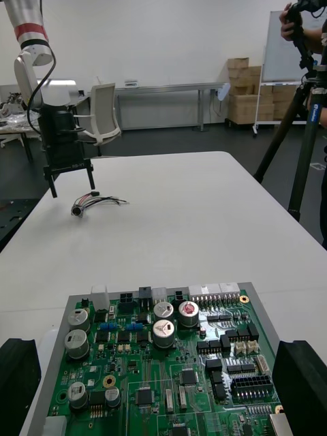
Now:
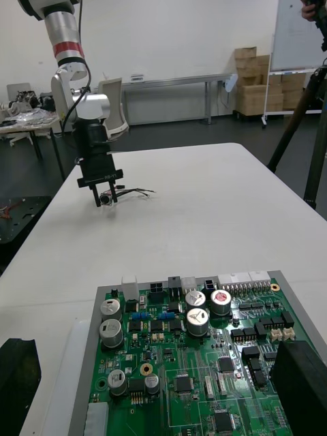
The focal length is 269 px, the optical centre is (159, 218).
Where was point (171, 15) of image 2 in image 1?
[166, 23]
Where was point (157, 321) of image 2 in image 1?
[125, 332]
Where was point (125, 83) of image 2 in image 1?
[119, 88]
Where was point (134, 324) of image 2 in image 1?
[102, 335]
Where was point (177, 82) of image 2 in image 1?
[170, 89]
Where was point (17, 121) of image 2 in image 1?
[7, 123]
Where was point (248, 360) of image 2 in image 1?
[211, 372]
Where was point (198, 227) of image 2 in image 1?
[181, 235]
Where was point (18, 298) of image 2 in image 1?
out of view
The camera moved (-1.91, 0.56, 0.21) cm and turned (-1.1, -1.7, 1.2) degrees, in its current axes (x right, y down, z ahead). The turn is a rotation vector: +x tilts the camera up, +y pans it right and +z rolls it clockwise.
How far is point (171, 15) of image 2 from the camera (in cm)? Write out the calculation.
Same point in image 1: (166, 23)
Lens distortion: too large to triangulate
Depth by eye: about 381.7 cm
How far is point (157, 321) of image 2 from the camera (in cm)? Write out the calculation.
Same point in image 1: (125, 332)
Lens distortion: small
With the camera's turn undone = (125, 332) rotated by (1.1, 1.7, -1.2) degrees = (136, 326)
Shift in x = 136 - 157 = -21 px
Pixels from centre = 136 - 159 = -23 px
Depth = (focal length * move right - pixels from centre * move ahead) / shift = (269 * (-1.91) - (-23) * 0.21) / (-21) = (-513.79 - (-4.83)) / (-21) = -508.96 / (-21) = 24.2 cm
